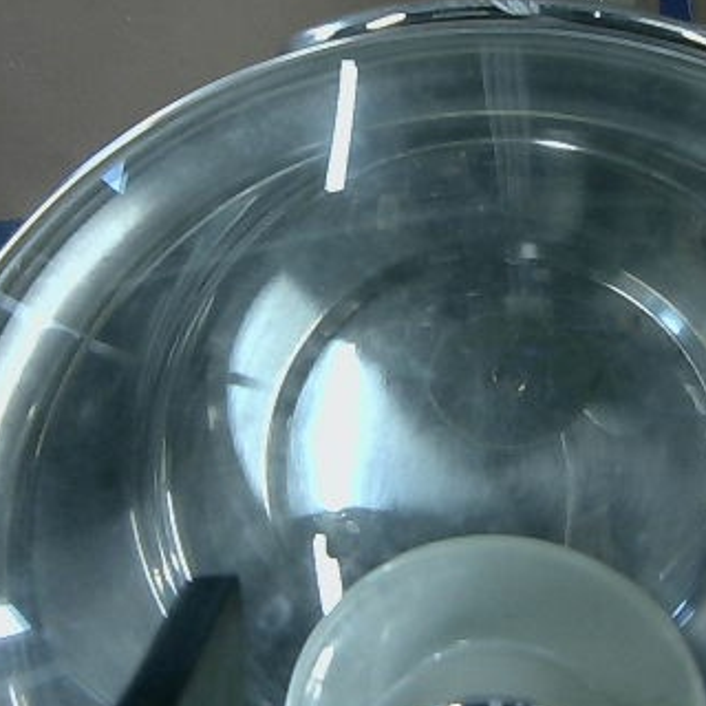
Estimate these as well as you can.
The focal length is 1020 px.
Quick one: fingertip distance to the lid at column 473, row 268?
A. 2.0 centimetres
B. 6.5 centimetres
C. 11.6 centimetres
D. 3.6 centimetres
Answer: C
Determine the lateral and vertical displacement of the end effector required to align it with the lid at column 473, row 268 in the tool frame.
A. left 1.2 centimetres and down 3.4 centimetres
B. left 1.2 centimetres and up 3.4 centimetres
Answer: B
